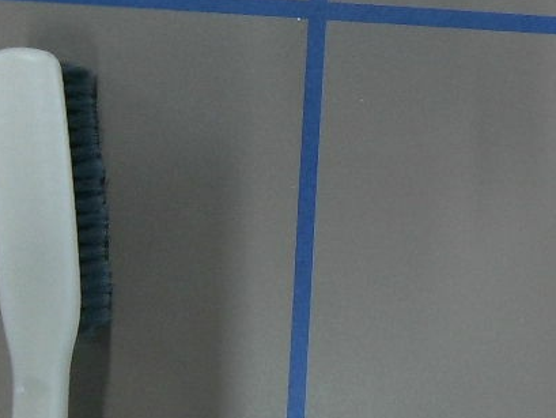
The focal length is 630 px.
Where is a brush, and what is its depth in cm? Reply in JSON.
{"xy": [44, 162], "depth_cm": 30.0}
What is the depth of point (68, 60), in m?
0.347
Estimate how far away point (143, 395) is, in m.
0.353
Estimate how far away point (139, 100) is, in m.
0.349
